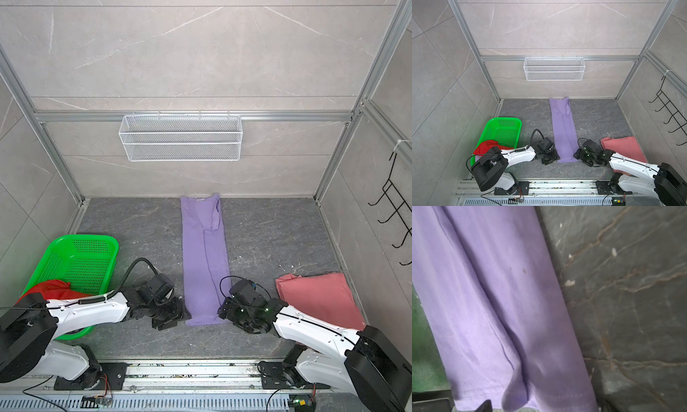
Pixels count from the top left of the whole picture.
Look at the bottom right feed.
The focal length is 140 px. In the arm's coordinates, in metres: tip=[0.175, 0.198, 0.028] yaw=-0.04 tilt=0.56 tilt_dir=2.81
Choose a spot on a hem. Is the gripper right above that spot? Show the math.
Hem: at (568, 409)
Going straight down, the gripper lands at: (547, 404)
Offset right in the picture ≈ 0.014 m
Offset up in the picture ≈ 0.001 m
Picture right, in the arm's axes = (cos(yaw), sin(yaw)) = (cos(-0.04), sin(-0.04)) = (0.999, -0.040)
Picture up, in the arm's axes = (-sin(yaw), cos(yaw)) = (0.040, 0.999)
Move = offset right * picture right + offset up * picture up = 0.014 * (0.999, -0.040) + 0.001 * (0.040, 0.999) = (0.014, 0.000) m
Goal = tip + move = (0.175, 0.198) + (0.014, 0.000) = (0.189, 0.198) m
Distance to move = sqrt(0.014^2 + 0.000^2) = 0.014 m
Lined up (within 0.02 m)? 0.014 < 0.02, so yes
